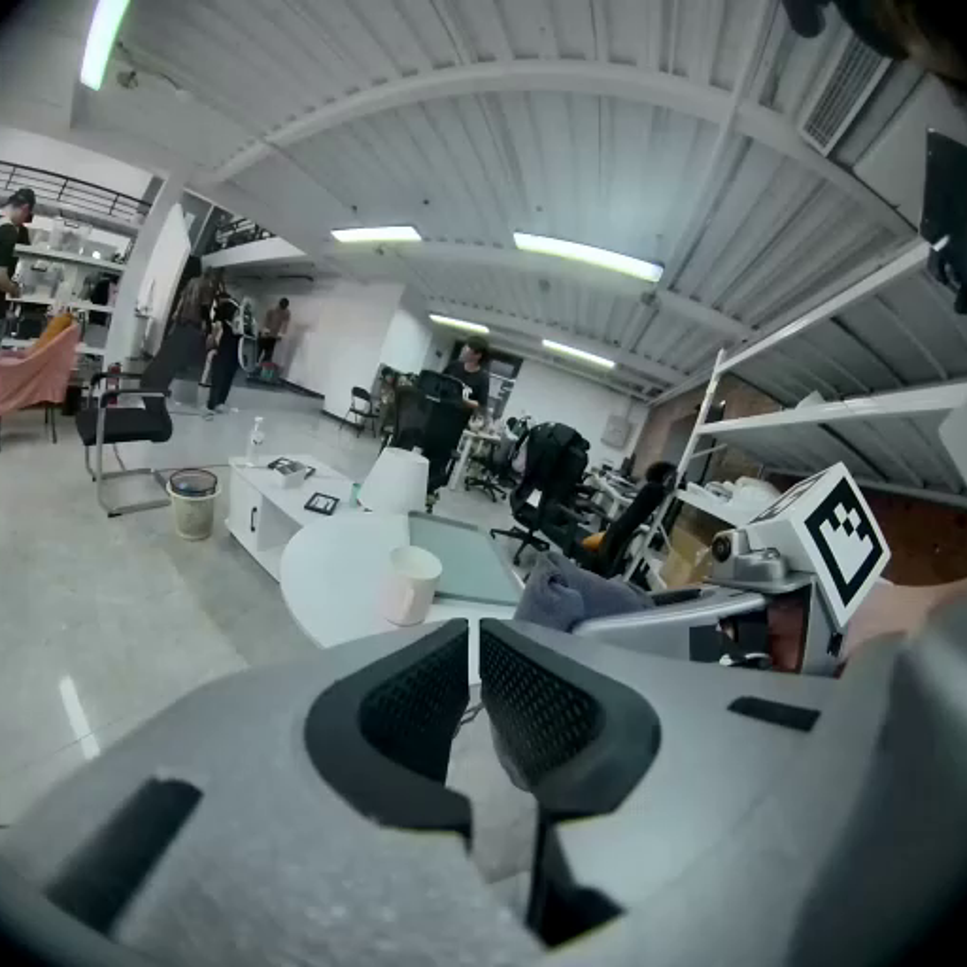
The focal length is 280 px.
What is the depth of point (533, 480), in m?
2.102
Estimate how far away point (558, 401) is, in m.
4.942
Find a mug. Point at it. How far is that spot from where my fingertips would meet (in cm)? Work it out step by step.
Where the fingertips would meet: pixel (489, 612), depth ≈ 11.0 cm
Mug: pixel (412, 586), depth ≈ 36.3 cm
Ahead = object depth − fingertip depth = 36.3 − 11.0 = 25.3 cm
Right of the fingertips ≈ -8.5 cm
Down from the fingertips ≈ 8.7 cm
Straight-line distance = √(ahead² + right² + down²) = √(25.3² + (-8.5)² + 8.7²) = 28.1 cm
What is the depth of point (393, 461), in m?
0.784
